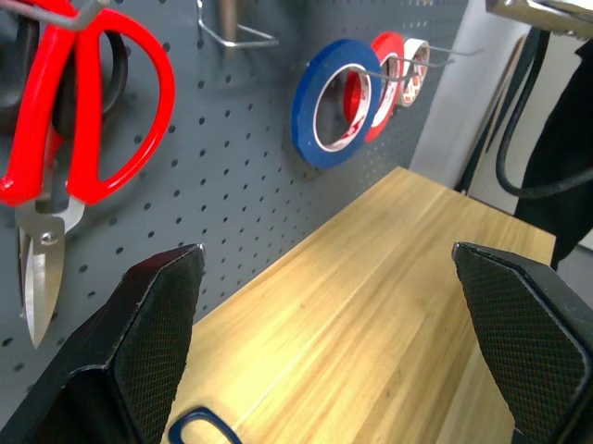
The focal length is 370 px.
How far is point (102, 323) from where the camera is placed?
0.211ft

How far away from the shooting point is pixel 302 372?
328 millimetres

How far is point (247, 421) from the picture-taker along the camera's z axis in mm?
289

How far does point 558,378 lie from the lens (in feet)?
0.207

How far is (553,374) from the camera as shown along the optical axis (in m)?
0.064

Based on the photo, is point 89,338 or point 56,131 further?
point 56,131

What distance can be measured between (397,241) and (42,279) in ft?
1.345

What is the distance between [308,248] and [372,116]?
17.4cm

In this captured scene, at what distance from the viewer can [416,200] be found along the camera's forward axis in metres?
0.583

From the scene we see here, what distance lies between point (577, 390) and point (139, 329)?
7.6 centimetres

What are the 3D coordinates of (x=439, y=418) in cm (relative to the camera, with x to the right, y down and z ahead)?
(12.4, 17.0, 31.3)

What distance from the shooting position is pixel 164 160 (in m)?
0.237

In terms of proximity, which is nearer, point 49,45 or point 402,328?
point 49,45

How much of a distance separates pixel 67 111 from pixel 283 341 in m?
0.273

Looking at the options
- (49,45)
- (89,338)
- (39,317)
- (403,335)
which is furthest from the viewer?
(403,335)

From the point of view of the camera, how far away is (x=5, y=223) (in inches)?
6.78

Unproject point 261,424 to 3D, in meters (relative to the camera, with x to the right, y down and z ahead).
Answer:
(-0.028, 0.161, 0.289)

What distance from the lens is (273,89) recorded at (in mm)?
287

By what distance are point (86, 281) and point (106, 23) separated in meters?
0.162

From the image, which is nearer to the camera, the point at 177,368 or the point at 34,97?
the point at 177,368

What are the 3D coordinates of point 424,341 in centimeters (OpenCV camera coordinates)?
(13.1, 12.2, 37.3)

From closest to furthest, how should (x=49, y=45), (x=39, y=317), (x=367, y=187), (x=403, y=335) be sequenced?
(x=49, y=45) → (x=39, y=317) → (x=403, y=335) → (x=367, y=187)

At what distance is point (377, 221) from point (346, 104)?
0.678 ft
